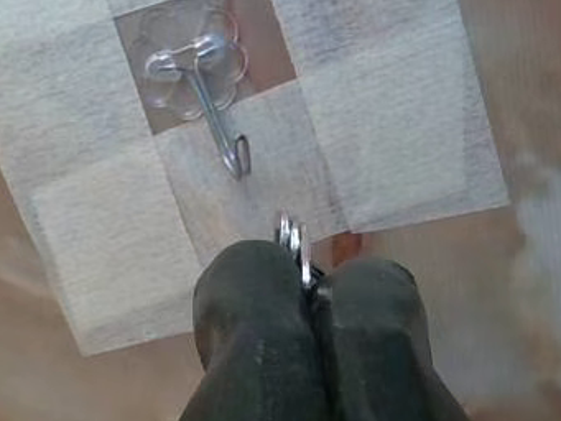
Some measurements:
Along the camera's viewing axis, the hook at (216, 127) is 14.3 centimeters out.
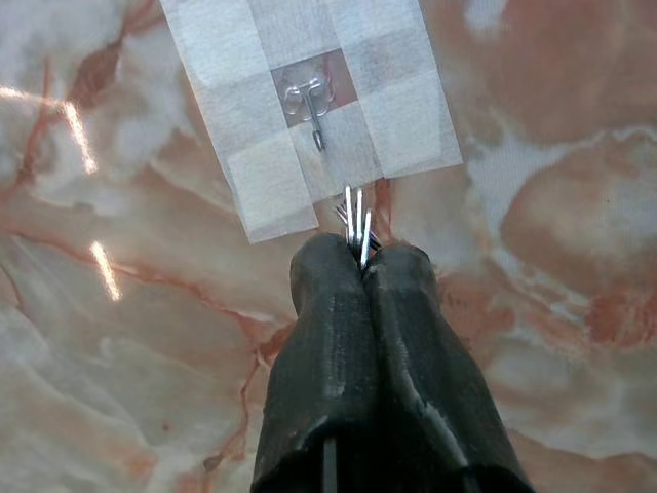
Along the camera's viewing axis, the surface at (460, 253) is 19.7 centimeters out.
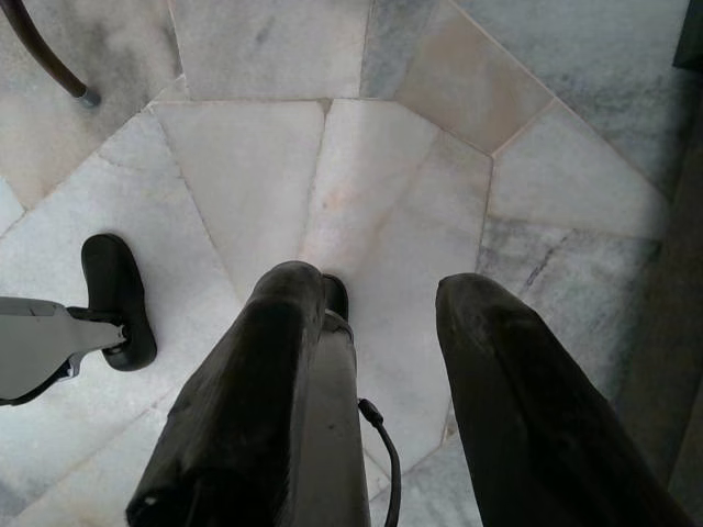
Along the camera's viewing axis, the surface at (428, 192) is 62.3 centimeters out.
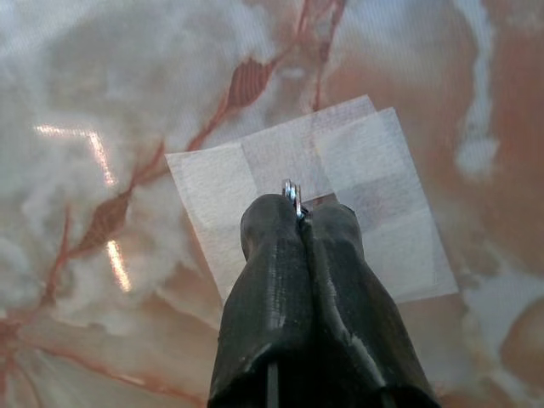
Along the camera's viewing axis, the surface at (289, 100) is 14.3 centimeters out.
